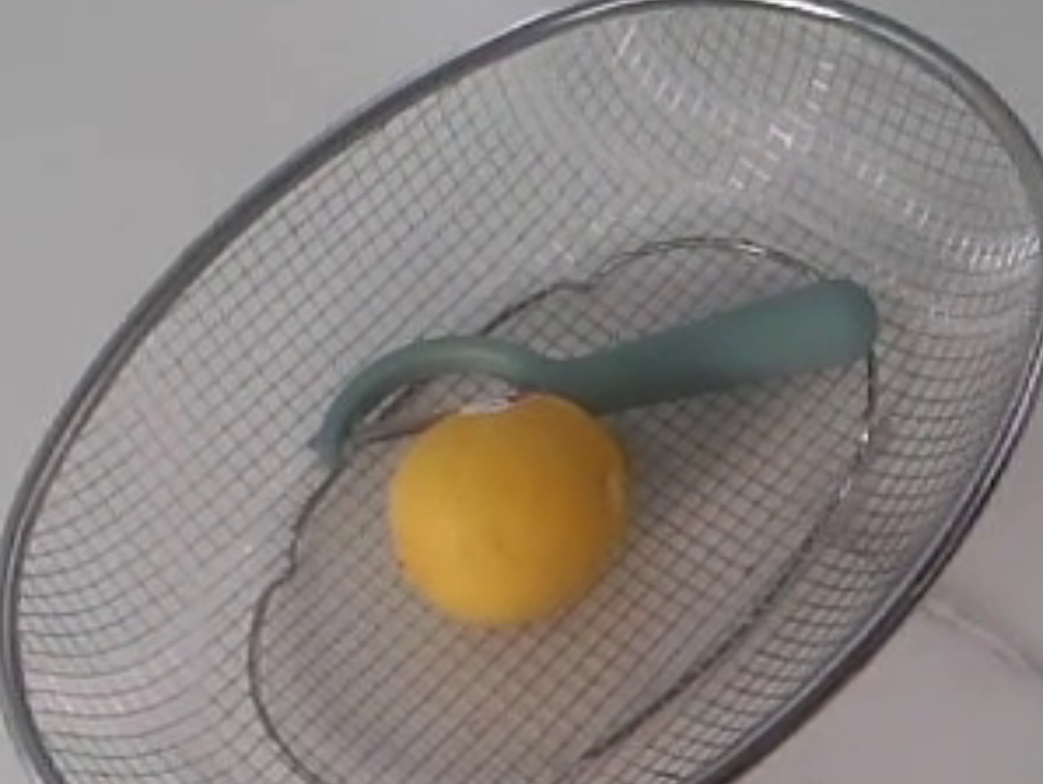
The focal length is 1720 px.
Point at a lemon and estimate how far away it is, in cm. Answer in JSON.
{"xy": [505, 505], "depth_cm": 42.2}
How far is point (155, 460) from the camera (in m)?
0.470
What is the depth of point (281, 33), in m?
0.610
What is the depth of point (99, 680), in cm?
44.2
